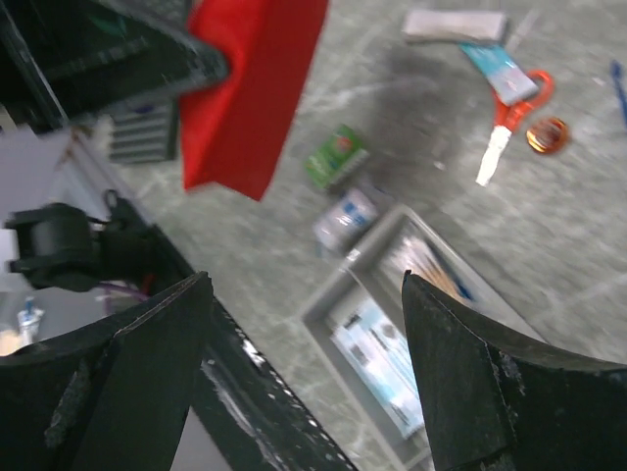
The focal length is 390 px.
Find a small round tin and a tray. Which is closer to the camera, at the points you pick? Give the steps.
Small round tin: pixel (548, 135), depth ≈ 27.7 cm
Tray: pixel (333, 295), depth ≈ 34.6 cm
Comparison: 27.7 < 34.6
Closer to the camera: small round tin
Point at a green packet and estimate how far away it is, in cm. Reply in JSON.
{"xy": [335, 156], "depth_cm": 35.8}
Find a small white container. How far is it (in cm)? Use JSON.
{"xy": [345, 219], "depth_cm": 33.0}
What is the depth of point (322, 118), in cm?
39.0
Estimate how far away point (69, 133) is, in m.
0.653
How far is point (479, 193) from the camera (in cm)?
30.5
